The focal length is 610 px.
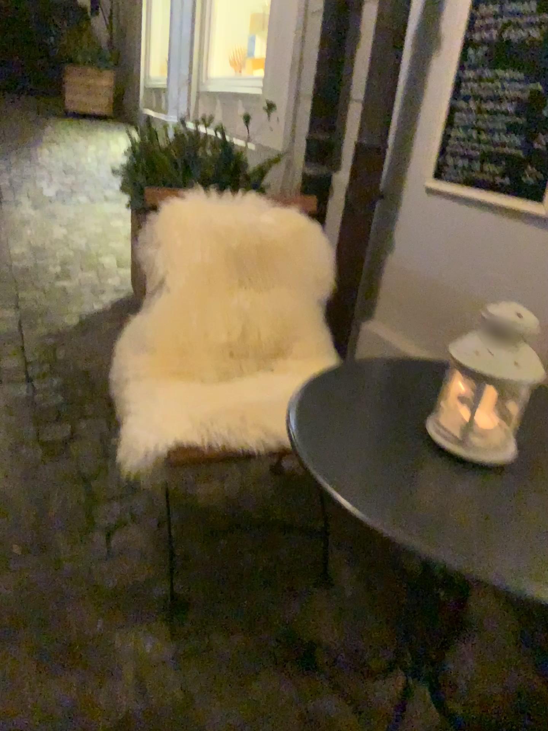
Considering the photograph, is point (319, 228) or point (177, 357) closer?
point (177, 357)

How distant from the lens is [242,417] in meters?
1.29

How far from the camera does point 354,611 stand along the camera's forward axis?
147 cm

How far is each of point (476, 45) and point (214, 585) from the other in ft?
5.29

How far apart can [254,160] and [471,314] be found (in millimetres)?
1207

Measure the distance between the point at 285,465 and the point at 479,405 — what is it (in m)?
1.12

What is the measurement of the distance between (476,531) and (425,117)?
5.19 ft

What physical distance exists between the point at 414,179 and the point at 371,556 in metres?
1.18

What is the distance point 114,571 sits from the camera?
1.51 meters

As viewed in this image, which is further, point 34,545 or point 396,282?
point 396,282

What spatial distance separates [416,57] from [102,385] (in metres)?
1.52

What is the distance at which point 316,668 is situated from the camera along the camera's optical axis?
52.9 inches

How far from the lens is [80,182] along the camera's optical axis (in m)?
4.49

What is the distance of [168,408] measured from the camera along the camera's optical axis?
4.17 feet

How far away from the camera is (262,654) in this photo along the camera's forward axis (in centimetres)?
136

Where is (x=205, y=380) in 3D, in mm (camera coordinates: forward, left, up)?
(1511, 168, -55)

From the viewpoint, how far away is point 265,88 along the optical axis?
3.04 m

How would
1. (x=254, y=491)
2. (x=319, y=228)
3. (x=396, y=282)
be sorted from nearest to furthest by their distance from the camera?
(x=254, y=491) < (x=396, y=282) < (x=319, y=228)

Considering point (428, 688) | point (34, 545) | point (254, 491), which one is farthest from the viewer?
point (254, 491)

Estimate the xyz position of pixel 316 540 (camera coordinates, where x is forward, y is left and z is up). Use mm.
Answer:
(1679, -121, -503)

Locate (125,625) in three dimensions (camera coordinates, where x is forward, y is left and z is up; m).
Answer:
(1.38, 0.33, -0.61)

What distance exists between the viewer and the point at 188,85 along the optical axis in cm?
467

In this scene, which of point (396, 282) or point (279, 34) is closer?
point (396, 282)
